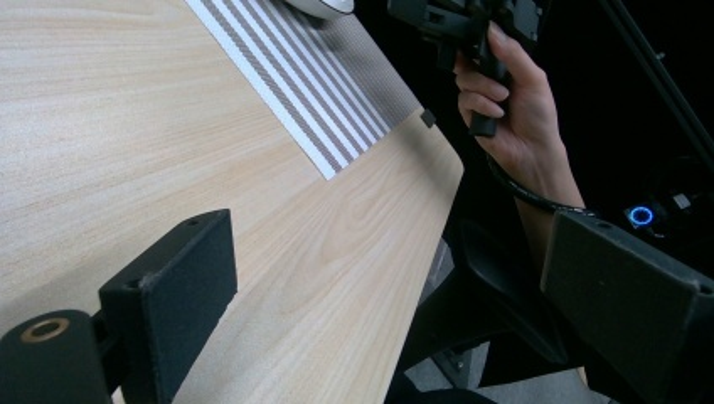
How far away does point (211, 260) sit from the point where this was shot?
8.2 cm
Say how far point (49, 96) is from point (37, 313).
8.0 cm
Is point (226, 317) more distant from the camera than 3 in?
yes
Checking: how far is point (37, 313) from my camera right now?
10.0 cm
